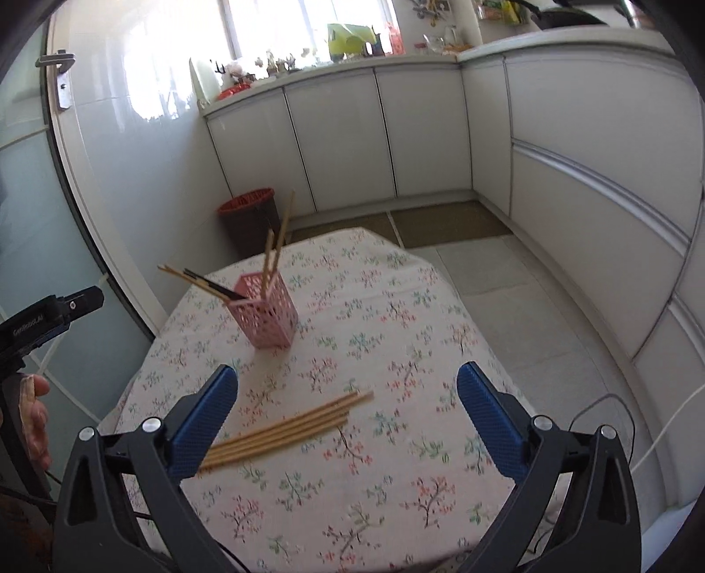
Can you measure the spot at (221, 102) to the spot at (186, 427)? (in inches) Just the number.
52.9
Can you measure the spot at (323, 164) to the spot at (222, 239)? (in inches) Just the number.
22.6
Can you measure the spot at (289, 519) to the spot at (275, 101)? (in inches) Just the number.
52.5
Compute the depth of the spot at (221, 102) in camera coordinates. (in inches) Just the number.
36.0
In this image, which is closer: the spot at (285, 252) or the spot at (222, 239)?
spot at (285, 252)
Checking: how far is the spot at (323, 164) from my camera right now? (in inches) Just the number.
45.4
